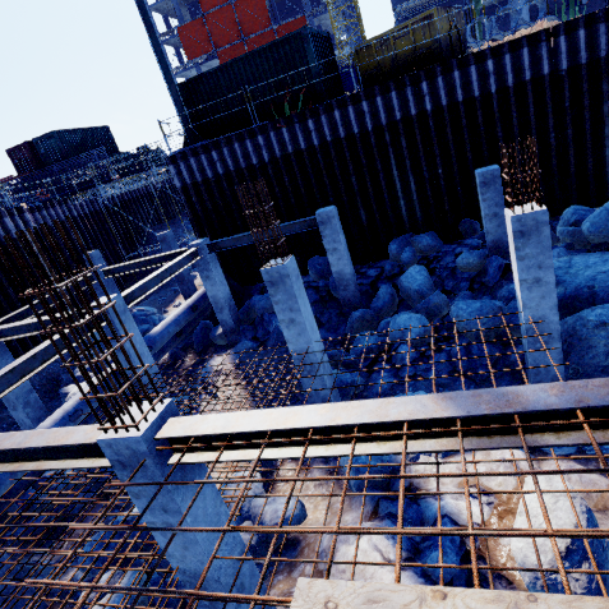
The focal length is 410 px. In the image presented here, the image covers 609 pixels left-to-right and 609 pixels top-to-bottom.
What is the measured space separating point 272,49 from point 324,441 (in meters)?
15.1

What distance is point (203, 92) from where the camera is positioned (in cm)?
1638

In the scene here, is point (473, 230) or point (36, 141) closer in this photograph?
point (473, 230)

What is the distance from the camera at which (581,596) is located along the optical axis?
2.00m

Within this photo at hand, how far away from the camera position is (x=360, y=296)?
47.4 ft

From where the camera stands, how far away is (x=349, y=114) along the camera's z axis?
1379 cm

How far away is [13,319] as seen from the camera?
13.6 m

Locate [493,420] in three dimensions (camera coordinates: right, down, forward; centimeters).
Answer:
(162, 98, 348)

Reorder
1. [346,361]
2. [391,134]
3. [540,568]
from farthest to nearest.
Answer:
1. [391,134]
2. [346,361]
3. [540,568]

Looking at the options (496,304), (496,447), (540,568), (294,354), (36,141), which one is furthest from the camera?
(36,141)

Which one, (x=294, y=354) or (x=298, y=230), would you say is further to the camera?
(x=298, y=230)

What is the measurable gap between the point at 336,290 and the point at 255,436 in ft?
34.7

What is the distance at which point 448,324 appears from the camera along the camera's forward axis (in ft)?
37.7

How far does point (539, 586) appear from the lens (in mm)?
4673

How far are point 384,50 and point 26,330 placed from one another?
14895mm

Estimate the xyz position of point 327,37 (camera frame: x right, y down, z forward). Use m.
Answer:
(0.92, -10.55, 15.60)

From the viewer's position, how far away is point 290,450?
13.8 ft

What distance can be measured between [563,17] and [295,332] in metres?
25.7

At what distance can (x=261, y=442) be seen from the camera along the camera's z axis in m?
4.05

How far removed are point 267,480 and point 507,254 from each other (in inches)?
439

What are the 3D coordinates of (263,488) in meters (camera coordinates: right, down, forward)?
(-0.95, 4.32, 9.93)

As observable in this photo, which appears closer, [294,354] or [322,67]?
[294,354]

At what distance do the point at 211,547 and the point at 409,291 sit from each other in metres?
9.60
